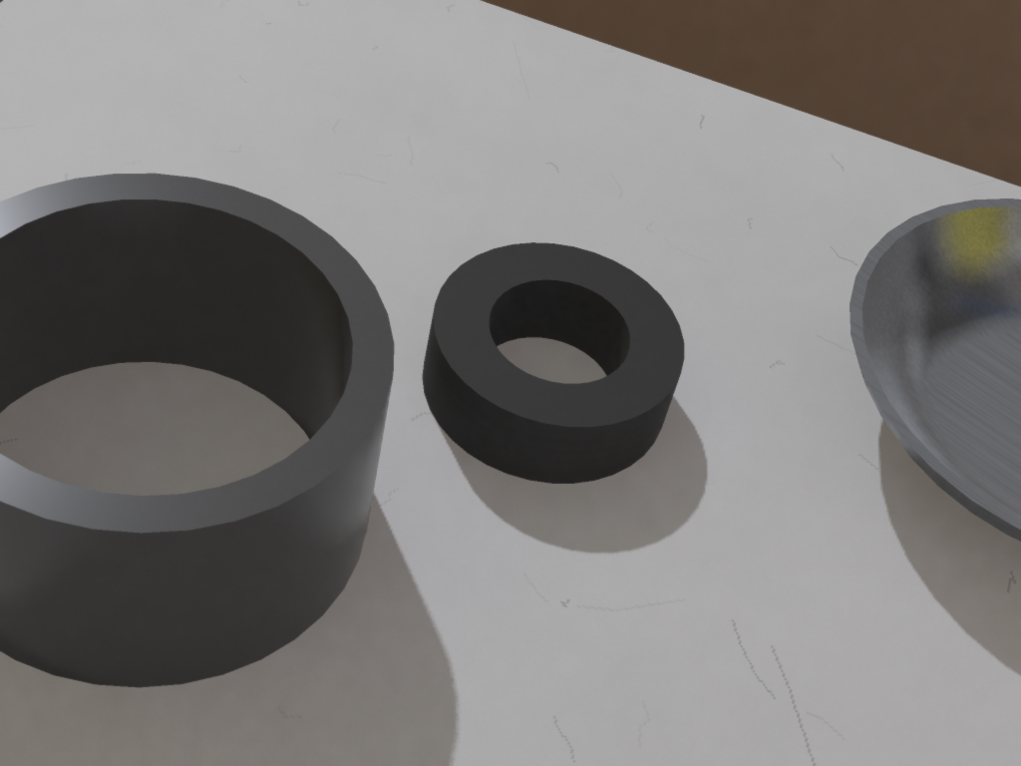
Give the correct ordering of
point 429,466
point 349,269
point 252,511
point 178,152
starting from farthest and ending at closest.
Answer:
point 178,152 > point 429,466 > point 349,269 > point 252,511

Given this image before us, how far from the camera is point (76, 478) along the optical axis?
0.353 metres

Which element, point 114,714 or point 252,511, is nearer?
point 252,511

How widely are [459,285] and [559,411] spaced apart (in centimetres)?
4.1

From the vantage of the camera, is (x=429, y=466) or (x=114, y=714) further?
(x=429, y=466)

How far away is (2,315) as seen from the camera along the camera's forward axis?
343 millimetres

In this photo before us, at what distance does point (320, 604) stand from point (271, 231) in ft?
0.246

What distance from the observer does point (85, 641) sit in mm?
311

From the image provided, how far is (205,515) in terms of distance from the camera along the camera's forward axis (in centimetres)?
29.2

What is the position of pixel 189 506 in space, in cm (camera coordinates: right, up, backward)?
(-5.5, -2.1, -29.3)

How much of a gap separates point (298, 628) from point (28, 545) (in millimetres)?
61

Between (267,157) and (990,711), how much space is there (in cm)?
21.8

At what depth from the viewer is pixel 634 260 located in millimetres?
427

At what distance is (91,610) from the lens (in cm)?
30.4

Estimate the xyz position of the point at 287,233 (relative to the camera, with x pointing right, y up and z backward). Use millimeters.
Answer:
(-45, 30, -343)

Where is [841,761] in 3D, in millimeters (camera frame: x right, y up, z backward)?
(65, -75, -337)

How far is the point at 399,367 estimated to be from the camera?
38.9 cm

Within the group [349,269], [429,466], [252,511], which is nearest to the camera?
[252,511]

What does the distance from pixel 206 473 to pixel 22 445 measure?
1.52 inches

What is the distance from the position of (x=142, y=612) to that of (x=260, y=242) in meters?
0.082

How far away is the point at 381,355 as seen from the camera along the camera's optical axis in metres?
0.324

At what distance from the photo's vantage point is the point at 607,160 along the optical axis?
45.2 cm

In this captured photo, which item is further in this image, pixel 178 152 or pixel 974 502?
pixel 178 152
